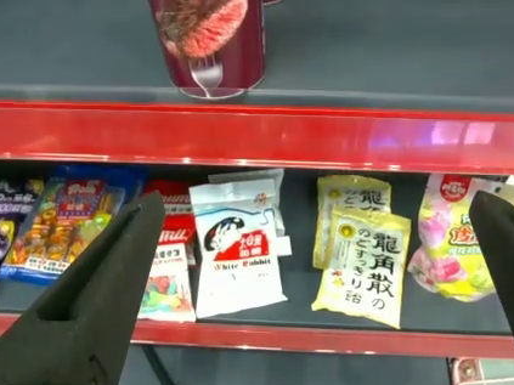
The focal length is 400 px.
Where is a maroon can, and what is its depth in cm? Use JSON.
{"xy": [210, 29], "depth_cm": 21.7}
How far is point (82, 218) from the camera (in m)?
0.68
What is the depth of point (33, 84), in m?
0.27
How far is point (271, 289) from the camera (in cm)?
61.7
